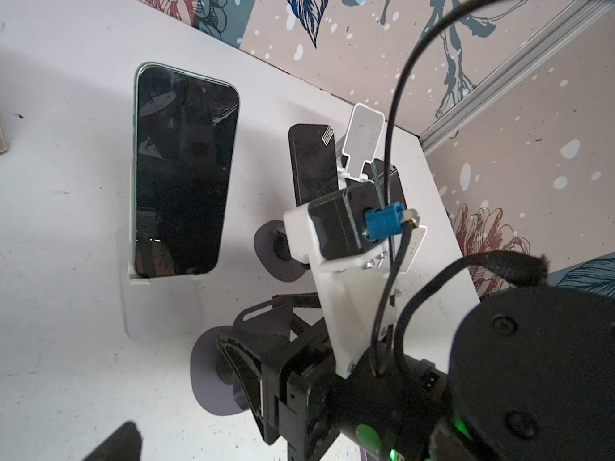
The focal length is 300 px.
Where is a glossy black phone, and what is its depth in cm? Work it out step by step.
Position in the image: (186, 118)
Edges: (134, 170), (230, 172)
Size in pixels = √((230 - 134)² + (172 - 170)²) = 96 px
Actual size ≈ 6.9 cm
Depth = focal length × actual size / size in pixels = 300 × 6.9 / 96 = 21.6 cm
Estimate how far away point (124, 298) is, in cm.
28.3
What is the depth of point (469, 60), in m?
0.673
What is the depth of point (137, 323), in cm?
28.1
